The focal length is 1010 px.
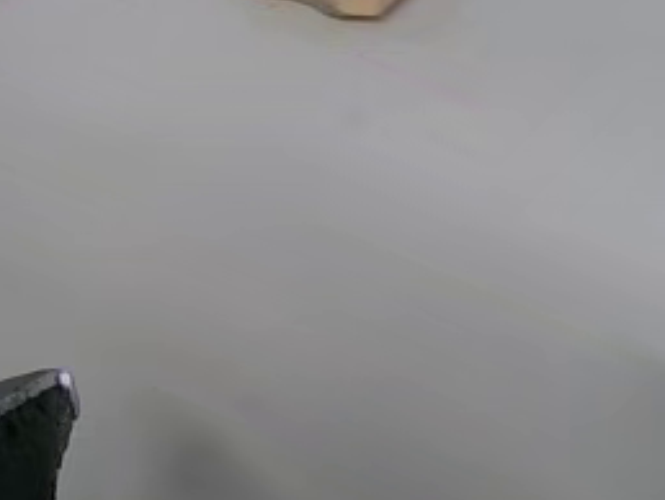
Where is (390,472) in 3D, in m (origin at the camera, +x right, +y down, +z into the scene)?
(0.007, 0.026, 0.117)

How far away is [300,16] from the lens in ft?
0.636

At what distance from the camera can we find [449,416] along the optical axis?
0.123 metres

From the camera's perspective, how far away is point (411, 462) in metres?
0.118

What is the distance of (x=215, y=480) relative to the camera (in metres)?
0.116

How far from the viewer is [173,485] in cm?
11.6

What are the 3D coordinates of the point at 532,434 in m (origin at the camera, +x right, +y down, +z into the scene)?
(0.024, 0.022, 0.121)

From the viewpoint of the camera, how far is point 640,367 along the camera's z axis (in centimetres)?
12.8

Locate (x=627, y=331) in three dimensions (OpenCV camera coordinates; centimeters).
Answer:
(3.9, 1.1, 13.3)

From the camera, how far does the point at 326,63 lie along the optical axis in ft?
0.596

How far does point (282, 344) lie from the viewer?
13.2 centimetres

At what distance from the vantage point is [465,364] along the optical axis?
0.424 ft
